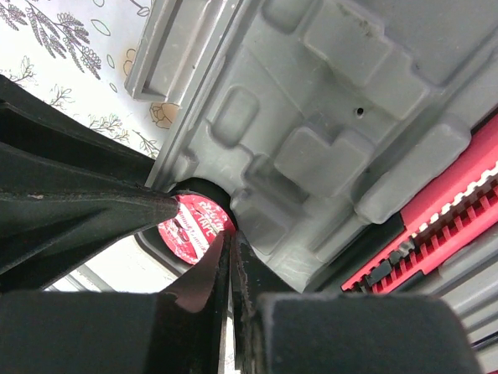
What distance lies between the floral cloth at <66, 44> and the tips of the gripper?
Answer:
12.5 centimeters.
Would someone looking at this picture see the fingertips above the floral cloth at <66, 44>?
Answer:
No.
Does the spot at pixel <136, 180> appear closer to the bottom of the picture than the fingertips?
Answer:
No.
